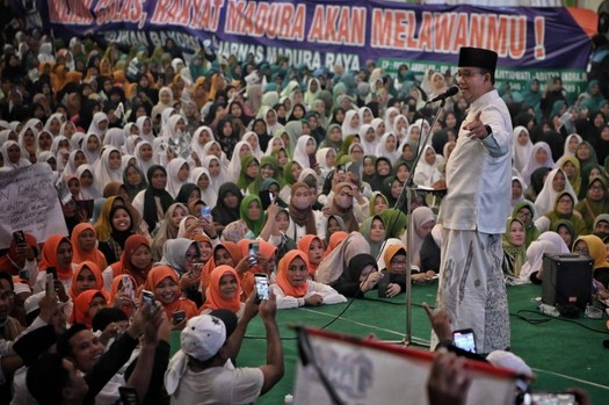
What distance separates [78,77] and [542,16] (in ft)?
22.9

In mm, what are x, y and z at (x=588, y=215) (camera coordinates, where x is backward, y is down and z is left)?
(-9353, 114, -2534)

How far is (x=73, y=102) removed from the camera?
14.2 m

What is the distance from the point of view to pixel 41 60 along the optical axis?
709 inches

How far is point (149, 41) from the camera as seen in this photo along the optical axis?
18546mm

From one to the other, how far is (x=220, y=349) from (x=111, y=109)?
978cm

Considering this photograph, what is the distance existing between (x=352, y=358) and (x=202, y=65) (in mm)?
14548

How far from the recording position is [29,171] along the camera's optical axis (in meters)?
7.85

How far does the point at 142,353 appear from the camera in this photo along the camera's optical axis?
4238 mm

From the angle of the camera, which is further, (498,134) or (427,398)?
(498,134)

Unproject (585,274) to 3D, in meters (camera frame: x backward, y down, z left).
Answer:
(-6.86, 0.47, -1.83)

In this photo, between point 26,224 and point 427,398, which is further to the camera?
point 26,224

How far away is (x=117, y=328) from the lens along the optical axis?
17.6ft

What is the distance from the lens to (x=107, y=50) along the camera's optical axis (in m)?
18.5

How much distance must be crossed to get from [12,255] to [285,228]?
7.12 ft

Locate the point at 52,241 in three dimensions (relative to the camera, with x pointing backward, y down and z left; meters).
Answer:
(-7.19, 0.27, 1.71)

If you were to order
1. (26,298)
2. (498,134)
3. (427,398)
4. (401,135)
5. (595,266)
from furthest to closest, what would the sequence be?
(401,135)
(595,266)
(26,298)
(498,134)
(427,398)

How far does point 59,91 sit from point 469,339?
12.6 meters

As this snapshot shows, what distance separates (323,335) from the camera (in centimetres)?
272

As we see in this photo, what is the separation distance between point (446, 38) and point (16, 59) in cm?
704

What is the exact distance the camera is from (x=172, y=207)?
820 centimetres

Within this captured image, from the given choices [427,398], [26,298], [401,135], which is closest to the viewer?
[427,398]

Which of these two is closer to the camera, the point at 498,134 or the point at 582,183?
the point at 498,134
